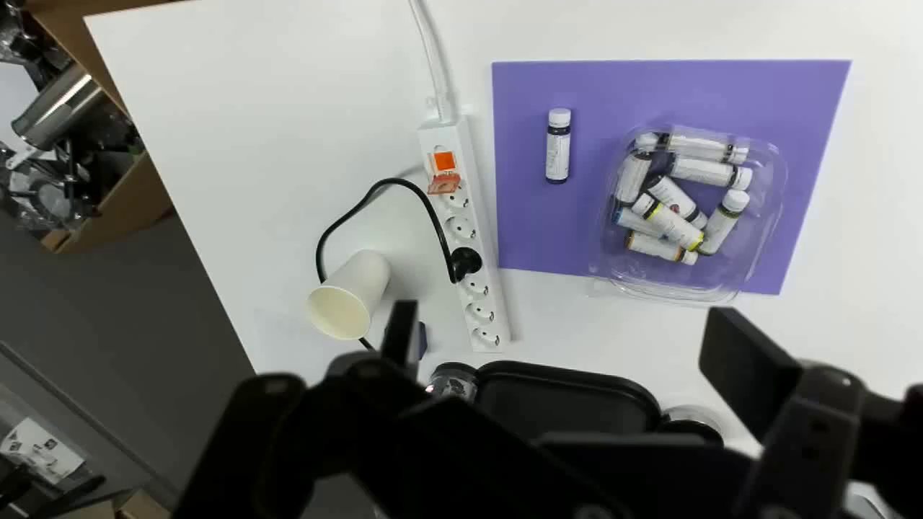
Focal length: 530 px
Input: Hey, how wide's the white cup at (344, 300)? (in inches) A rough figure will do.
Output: 3 in
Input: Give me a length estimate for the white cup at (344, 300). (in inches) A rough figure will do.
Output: 5 in
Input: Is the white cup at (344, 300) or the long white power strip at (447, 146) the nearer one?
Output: the long white power strip
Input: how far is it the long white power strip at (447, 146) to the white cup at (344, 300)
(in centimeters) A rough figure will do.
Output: 26 cm
